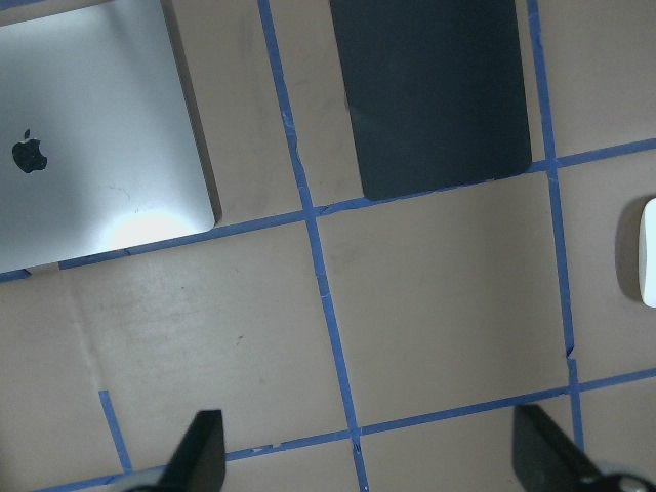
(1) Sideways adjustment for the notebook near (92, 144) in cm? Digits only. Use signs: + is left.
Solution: +22.9
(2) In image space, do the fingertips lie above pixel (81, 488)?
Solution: yes
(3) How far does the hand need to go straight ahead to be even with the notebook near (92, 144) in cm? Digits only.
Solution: 28.7
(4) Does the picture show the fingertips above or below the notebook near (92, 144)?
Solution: below
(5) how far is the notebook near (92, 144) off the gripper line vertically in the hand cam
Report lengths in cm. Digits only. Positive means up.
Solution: +11.9
